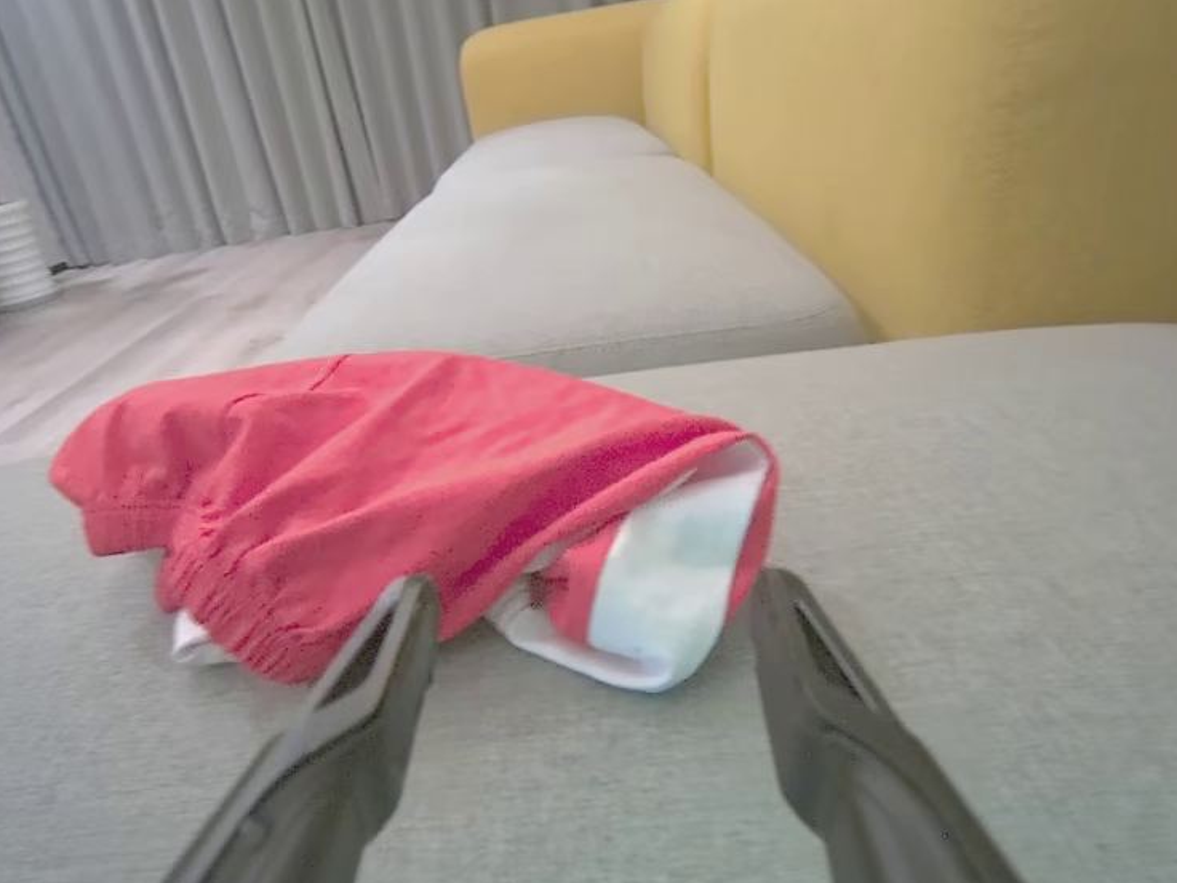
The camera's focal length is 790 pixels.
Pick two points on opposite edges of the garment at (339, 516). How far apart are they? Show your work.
Actual size ≈ 22.4 cm
Endpoints: (84, 511), (770, 527)
Size in pixels = √((770 - 84)² + (527 - 511)²) = 686 px
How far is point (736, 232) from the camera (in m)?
0.865
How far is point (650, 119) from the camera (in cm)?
234.0
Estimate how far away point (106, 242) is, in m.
3.631
